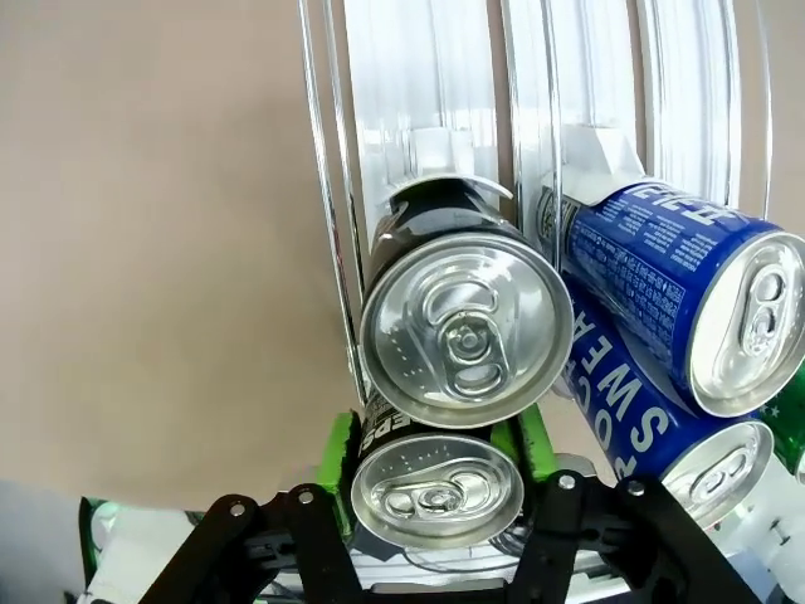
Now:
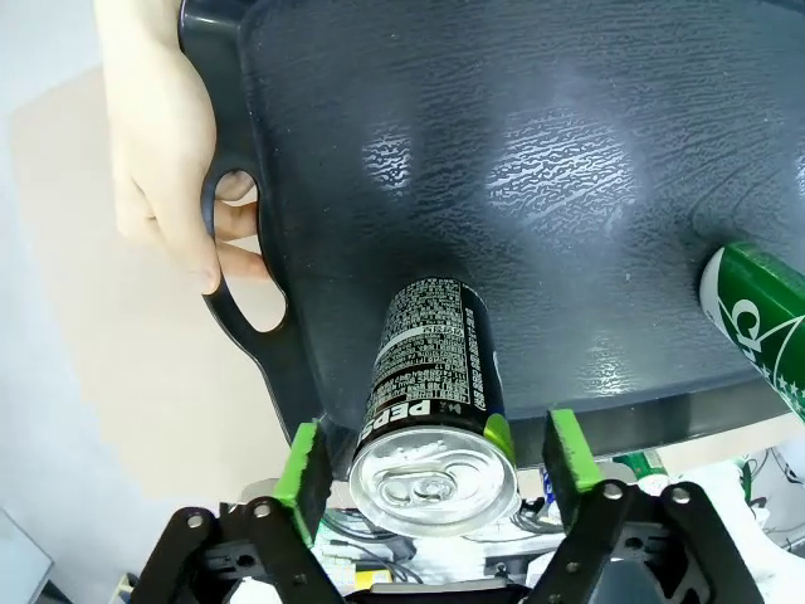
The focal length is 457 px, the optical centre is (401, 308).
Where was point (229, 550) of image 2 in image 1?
on the gripper
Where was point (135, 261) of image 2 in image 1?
out of view
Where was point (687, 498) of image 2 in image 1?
on the gripper
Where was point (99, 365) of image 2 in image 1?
out of view
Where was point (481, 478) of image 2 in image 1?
moved
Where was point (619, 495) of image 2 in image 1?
on the gripper
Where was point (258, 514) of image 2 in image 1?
on the gripper
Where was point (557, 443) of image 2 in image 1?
on the gripper
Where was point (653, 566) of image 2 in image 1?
on the gripper
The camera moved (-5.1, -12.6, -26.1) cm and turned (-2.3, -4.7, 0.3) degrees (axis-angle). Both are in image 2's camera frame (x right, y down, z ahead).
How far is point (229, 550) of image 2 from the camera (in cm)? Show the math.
Same point in image 1: it moves with the camera, so can't triangulate
Depth: about 9.2 cm
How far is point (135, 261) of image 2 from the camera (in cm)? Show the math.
Same point in image 1: out of view, so can't triangulate
Depth: about 44.1 cm
